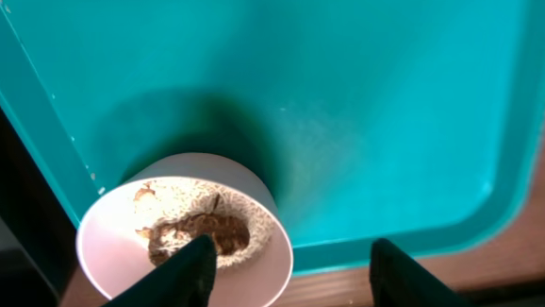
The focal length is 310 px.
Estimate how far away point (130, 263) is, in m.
0.20
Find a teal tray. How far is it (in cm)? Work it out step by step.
Pixel: (361, 80)
Endpoints: (12, 123), (543, 123)
Size in pixels = 543 - 12 = 531 px
Real size: about 30.4 cm
Depth = focal length * real size / size in pixels = 310 * 30.4 / 531 = 17.7 cm
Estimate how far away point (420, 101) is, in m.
0.18
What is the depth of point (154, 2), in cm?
15.4
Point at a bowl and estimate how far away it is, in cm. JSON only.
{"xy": [250, 284], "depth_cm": 20.4}
